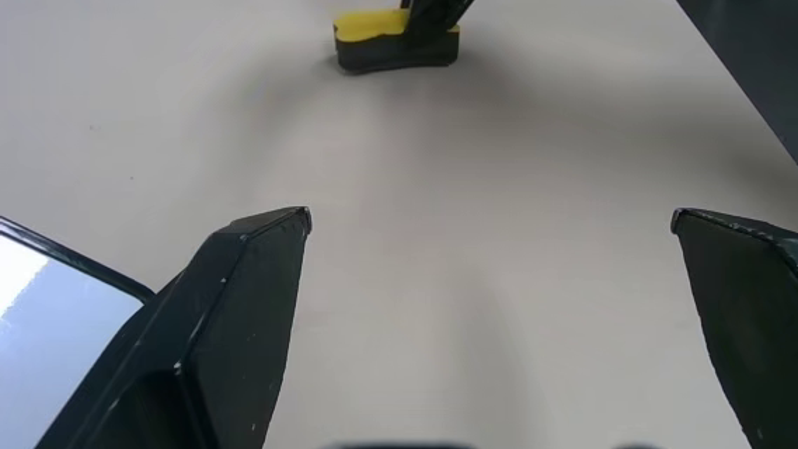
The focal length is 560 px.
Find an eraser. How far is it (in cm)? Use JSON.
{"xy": [369, 39], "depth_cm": 30.6}
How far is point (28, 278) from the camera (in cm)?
15.0
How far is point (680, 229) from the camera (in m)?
0.103
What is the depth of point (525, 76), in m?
0.315
